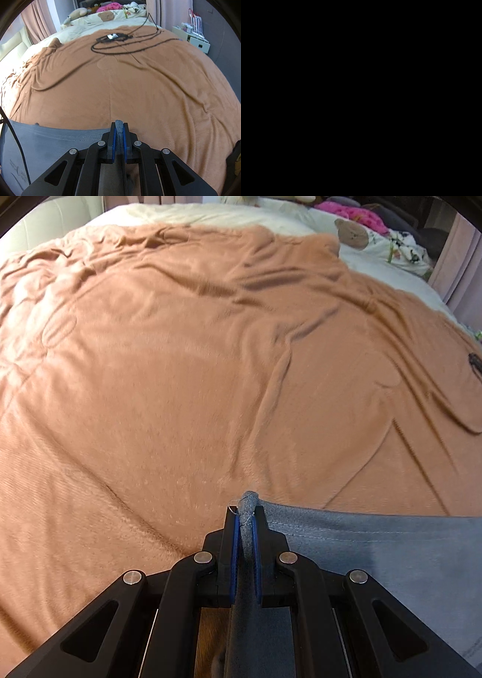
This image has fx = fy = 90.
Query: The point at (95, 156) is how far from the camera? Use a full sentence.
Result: The photo places the point at (95, 156) at a depth of 2.4 in.
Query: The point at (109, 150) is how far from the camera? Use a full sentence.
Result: The photo places the point at (109, 150) at a depth of 2.8 in.
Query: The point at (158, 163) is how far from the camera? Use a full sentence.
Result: The photo places the point at (158, 163) at a depth of 2.5 in.
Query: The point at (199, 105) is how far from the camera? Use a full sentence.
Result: The photo places the point at (199, 105) at a depth of 5.1 in.
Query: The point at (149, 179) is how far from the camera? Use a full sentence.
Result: The photo places the point at (149, 179) at a depth of 1.6 in.
